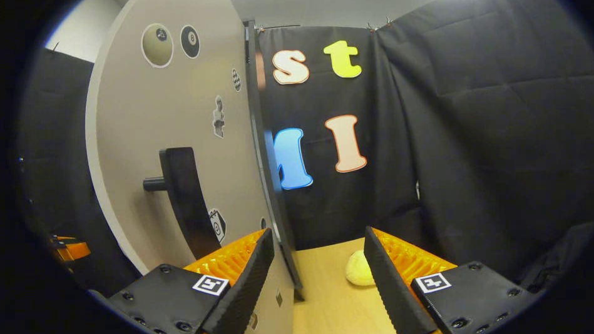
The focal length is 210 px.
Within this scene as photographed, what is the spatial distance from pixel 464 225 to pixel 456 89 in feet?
0.607

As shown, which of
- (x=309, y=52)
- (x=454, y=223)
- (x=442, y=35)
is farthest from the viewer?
(x=309, y=52)

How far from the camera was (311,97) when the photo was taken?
0.784ft

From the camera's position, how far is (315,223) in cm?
25.4

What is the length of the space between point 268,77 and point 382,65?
6.52 inches

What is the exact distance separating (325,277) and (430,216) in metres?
0.160

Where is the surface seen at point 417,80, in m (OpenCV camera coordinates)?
(0.151, -0.121, 0.196)

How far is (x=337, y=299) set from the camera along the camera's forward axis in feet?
0.447

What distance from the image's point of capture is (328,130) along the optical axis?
0.243 meters

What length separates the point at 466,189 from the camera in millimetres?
167

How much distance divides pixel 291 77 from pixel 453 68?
7.98 inches

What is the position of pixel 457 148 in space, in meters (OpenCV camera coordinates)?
(0.180, -0.019, 0.171)

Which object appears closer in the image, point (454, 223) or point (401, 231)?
point (454, 223)

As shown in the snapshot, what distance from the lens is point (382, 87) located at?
239 millimetres

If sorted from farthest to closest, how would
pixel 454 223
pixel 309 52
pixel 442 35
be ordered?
pixel 309 52 > pixel 454 223 > pixel 442 35

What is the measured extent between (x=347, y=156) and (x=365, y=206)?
83 millimetres

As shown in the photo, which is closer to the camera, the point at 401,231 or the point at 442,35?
the point at 442,35

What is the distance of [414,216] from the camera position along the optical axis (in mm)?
244

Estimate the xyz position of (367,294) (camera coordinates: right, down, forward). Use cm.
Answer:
(5.6, 12.9, 13.2)

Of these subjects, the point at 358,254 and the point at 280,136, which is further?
the point at 280,136

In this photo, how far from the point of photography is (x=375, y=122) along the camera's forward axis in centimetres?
24.8

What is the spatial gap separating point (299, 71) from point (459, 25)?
22.1cm

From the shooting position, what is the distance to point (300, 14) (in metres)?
0.244
